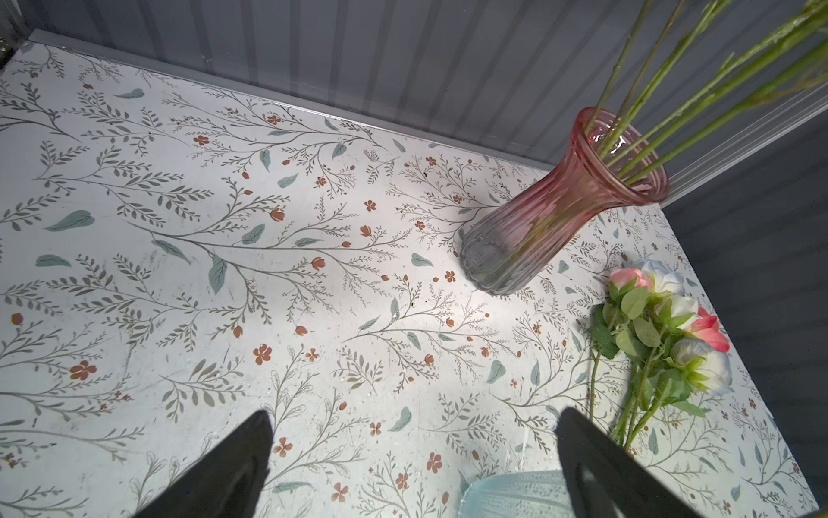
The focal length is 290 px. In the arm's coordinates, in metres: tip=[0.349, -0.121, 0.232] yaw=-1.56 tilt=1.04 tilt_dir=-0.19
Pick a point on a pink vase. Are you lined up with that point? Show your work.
Pink vase: at (515, 240)
Spot straight below the gripper: (333, 439)
Offset right in the image ≈ 0.164 m
Offset up in the image ≈ 0.179 m
Image right, in the arm's axes = (cos(yaw), sin(yaw)) = (cos(-1.56), sin(-1.56)) = (0.011, -1.000)
Image up, in the arm's axes = (-sin(yaw), cos(yaw)) = (1.000, 0.011)
Move = offset right × image right + offset up × image up = 0.164 × (0.011, -1.000) + 0.179 × (1.000, 0.011) = (0.181, -0.162) m
New position = tip + move = (0.349, -0.121) + (0.181, -0.162) = (0.530, -0.283) m
Length of the move = √(0.181² + (-0.162)²) = 0.243 m
Lined up (within 0.02 m)? 0.243 ≥ 0.02, so no
